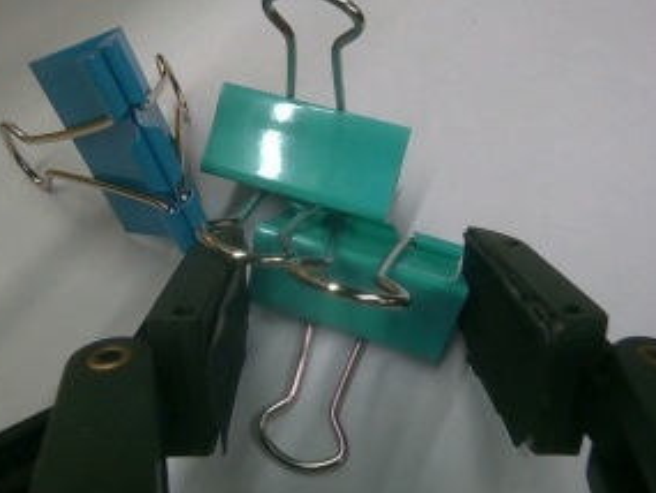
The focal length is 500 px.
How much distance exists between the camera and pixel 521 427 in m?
0.076

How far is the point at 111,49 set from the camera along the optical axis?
0.084 meters

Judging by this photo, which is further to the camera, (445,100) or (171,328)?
(445,100)

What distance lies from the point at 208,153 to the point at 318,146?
24mm

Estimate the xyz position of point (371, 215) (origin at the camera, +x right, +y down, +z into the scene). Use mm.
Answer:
(8, -6, 90)

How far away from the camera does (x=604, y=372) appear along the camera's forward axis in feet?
0.225

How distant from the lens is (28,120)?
0.135 m

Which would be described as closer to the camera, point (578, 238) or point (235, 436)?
point (235, 436)

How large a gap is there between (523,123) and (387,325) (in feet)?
0.280

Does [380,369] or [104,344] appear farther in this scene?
[380,369]

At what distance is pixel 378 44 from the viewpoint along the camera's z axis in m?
0.161

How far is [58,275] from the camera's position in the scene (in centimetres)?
11.3

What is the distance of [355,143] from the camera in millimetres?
105

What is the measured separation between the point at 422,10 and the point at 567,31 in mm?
50

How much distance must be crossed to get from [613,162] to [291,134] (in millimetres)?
96

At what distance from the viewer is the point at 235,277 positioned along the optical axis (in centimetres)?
8.3

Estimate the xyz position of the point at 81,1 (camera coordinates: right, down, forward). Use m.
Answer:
(-0.083, -0.082, 0.162)

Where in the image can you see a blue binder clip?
(118,130)
